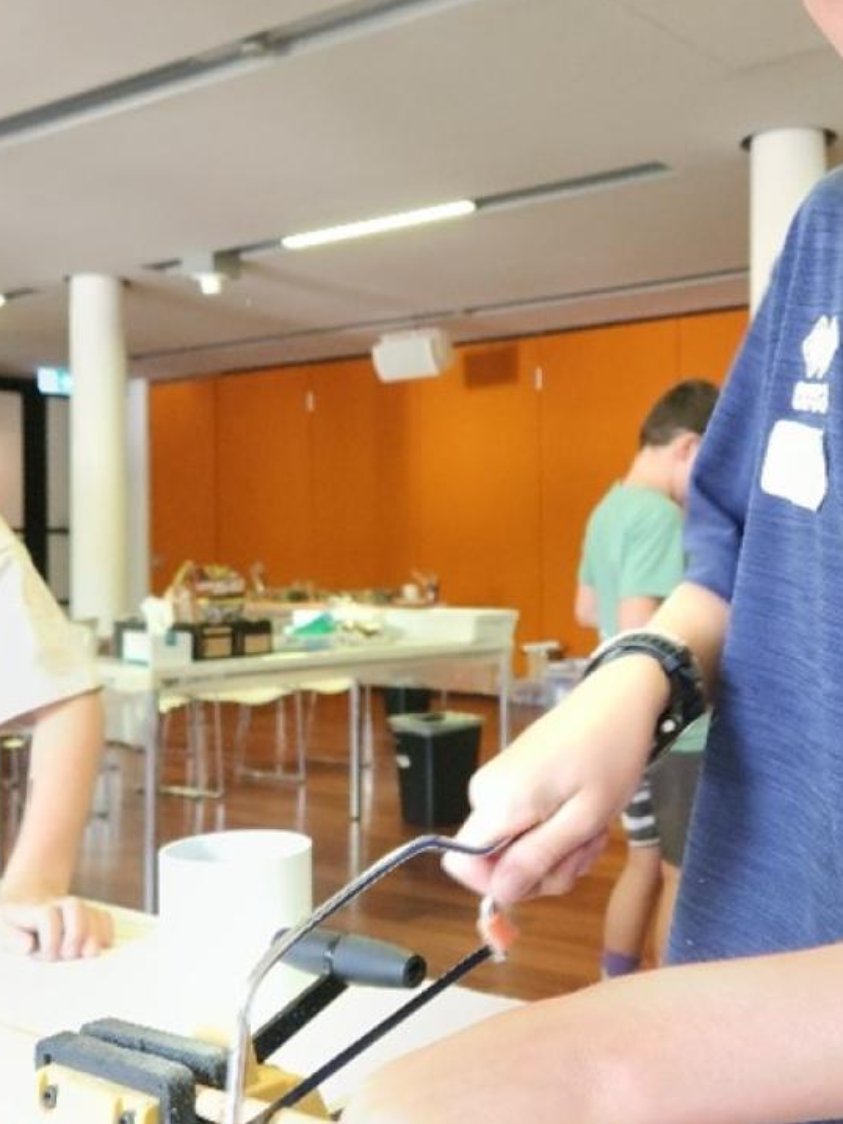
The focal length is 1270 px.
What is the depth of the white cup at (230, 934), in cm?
107.7
